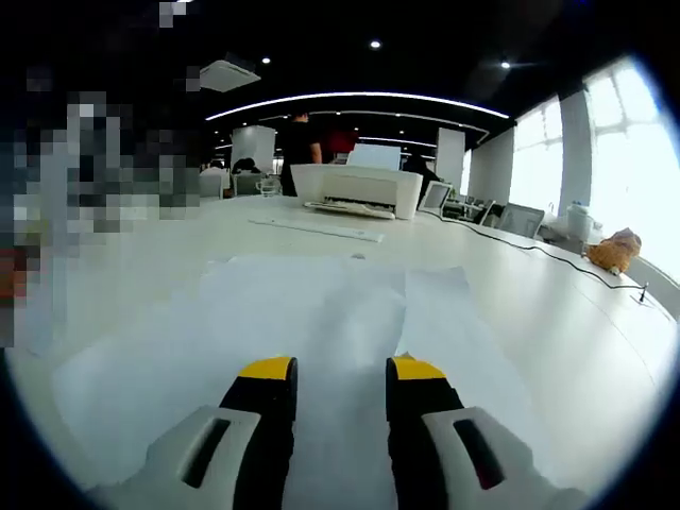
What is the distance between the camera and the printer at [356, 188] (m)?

0.701 meters

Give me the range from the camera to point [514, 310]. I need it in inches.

7.4 inches

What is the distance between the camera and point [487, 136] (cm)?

407.9 centimeters

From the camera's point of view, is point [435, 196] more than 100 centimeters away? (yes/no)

Yes

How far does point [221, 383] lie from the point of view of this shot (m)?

0.098 meters

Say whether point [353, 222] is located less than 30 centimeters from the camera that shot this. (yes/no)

No

